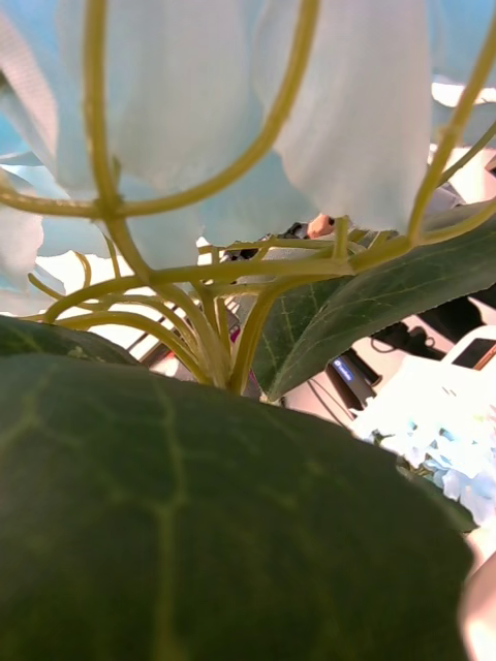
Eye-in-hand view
Input: So how much further back is the spot at pixel <394, 343> than the spot at pixel <451, 395>, then?
Output: 44.0 cm
Input: Of the spot at pixel <442, 368> and the spot at pixel <417, 375>, which one is farther from the camera?
Output: The spot at pixel <417, 375>
Input: distance from camera to the spot at pixel <459, 480>?
Output: 45.2 cm
